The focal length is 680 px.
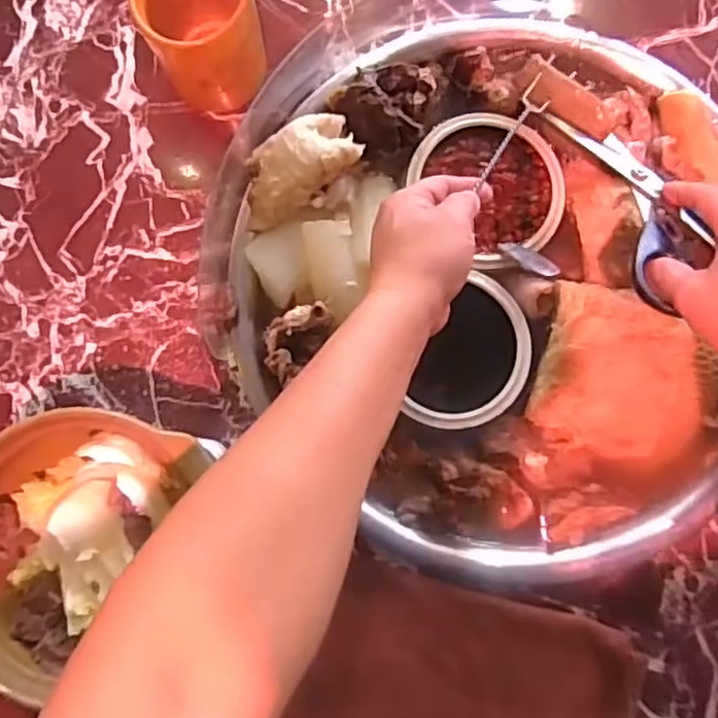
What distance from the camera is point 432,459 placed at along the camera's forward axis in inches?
21.41

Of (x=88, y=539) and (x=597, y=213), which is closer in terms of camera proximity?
(x=88, y=539)

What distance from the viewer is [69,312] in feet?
1.784

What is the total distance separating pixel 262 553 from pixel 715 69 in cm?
53.4

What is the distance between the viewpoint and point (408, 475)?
545 millimetres

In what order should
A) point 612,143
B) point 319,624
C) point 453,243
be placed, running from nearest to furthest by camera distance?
point 319,624
point 453,243
point 612,143

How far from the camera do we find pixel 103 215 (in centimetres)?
54.7

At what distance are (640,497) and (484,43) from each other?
0.382 metres

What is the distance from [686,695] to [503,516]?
0.177 meters

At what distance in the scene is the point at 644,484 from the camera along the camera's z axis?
55.3 centimetres

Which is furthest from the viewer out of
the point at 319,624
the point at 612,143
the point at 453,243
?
the point at 612,143

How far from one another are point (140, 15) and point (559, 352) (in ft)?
1.279

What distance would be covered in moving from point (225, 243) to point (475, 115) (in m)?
0.227

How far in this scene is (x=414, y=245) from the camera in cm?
42.6

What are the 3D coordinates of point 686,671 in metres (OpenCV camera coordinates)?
(0.236, 0.223, 0.551)

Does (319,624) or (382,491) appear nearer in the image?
(319,624)

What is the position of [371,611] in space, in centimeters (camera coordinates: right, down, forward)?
(0.7, 18.6, 54.3)

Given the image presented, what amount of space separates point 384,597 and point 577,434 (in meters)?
0.190

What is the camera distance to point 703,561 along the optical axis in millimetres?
555

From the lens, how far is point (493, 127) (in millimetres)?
537

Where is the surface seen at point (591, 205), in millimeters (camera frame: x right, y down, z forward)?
(181, -122, 535)

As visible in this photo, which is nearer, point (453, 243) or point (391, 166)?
point (453, 243)

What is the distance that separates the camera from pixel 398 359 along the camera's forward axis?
40.7 centimetres
